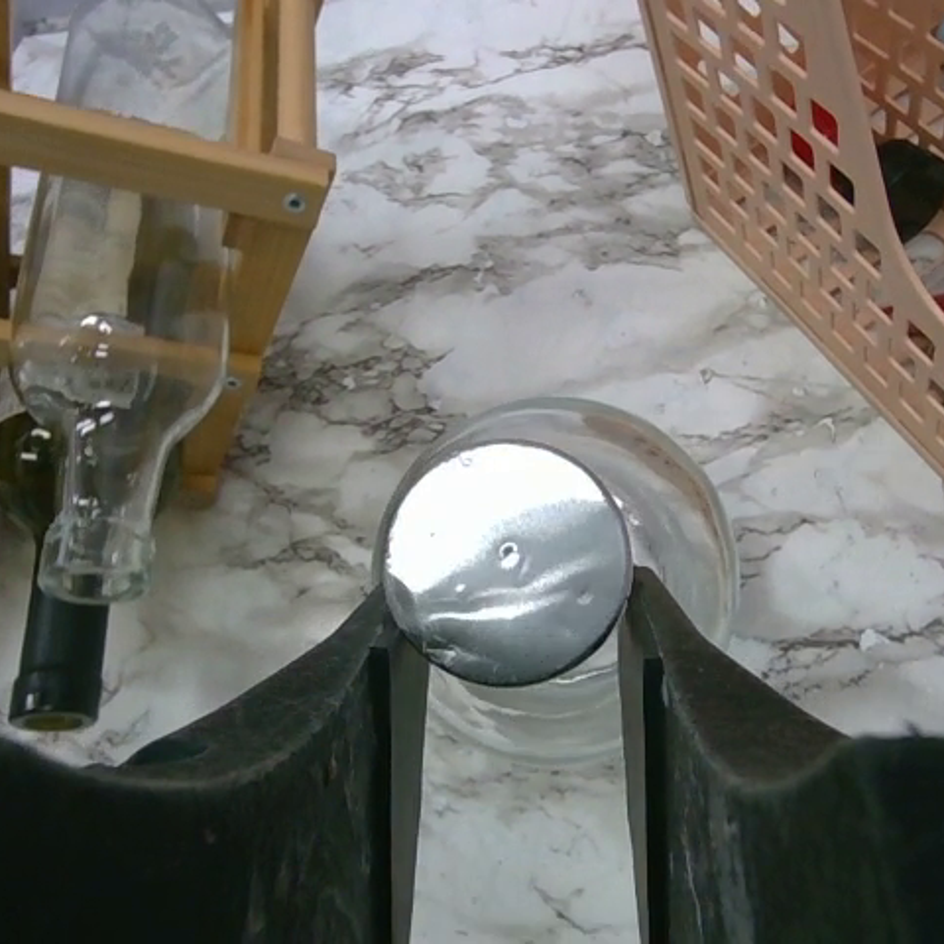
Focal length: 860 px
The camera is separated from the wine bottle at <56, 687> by 31 cm.
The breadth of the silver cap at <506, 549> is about 3 cm.
